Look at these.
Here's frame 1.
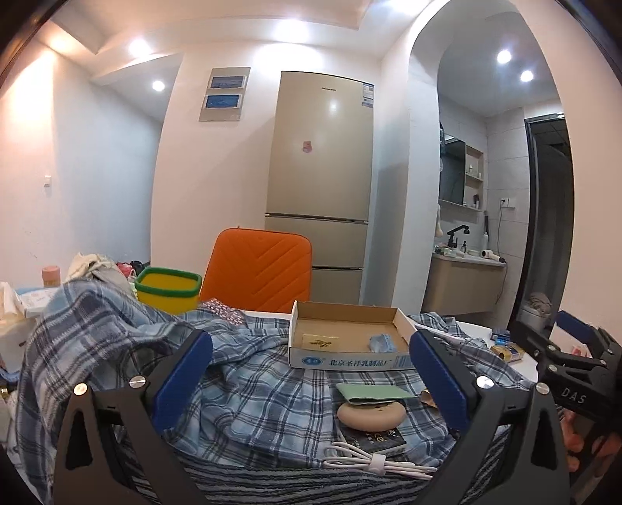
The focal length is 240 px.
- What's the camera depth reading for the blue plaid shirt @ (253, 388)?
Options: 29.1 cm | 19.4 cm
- 29.1 cm
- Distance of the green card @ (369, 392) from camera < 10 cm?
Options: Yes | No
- No
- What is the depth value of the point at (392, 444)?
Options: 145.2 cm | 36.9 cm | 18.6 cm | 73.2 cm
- 18.6 cm
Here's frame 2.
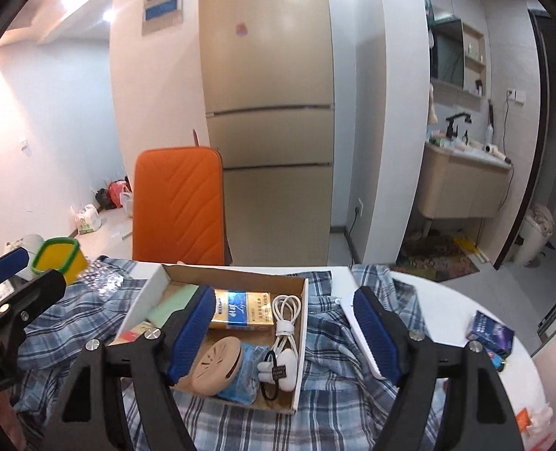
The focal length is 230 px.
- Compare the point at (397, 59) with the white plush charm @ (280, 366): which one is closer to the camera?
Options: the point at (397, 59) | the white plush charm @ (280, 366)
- the white plush charm @ (280, 366)
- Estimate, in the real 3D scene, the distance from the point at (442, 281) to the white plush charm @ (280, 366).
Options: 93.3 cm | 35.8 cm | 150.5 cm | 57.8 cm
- 150.5 cm
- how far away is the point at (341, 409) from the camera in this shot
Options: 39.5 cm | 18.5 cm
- 18.5 cm
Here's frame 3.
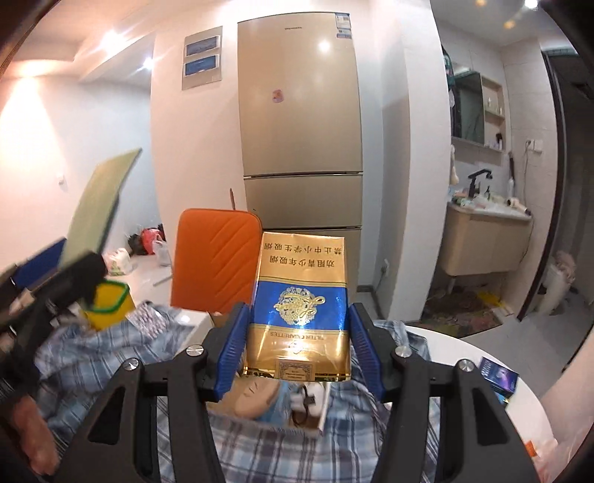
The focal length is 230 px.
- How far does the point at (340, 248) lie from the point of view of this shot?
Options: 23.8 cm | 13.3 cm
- 13.3 cm
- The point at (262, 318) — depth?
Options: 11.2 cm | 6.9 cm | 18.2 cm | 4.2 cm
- 11.2 cm
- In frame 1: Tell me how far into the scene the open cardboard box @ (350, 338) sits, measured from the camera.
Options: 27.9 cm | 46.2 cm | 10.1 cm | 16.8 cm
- 46.2 cm
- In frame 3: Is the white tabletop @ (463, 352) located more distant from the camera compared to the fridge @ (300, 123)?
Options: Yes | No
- No
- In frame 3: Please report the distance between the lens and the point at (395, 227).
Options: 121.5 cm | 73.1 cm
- 121.5 cm
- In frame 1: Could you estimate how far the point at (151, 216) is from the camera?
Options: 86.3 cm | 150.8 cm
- 150.8 cm
